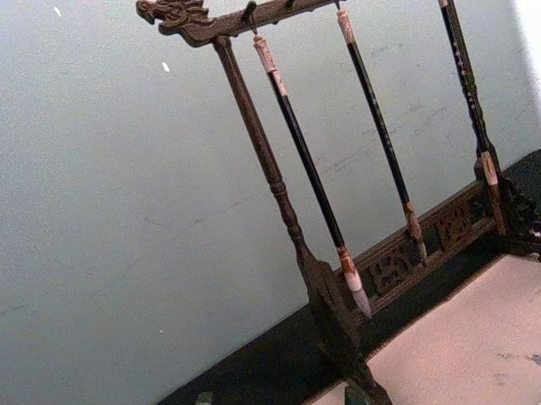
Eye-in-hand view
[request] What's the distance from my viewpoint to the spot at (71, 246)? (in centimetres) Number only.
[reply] 35.9
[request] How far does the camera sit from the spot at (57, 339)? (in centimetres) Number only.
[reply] 36.6
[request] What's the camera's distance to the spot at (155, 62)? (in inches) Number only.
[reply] 14.2
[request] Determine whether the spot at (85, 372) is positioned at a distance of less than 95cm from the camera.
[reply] yes
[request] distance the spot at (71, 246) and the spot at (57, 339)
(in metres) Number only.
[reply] 0.107
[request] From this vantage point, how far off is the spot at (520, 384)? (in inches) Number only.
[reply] 9.5
